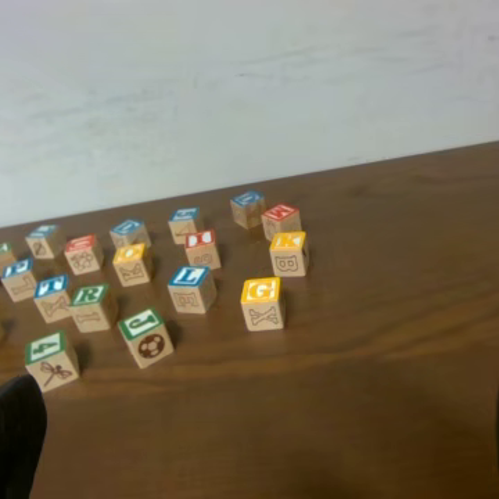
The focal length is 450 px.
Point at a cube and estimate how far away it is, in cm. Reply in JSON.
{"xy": [144, 331], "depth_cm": 34.1}
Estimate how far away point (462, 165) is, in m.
0.545
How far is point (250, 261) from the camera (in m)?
0.451
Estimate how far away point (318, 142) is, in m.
0.597
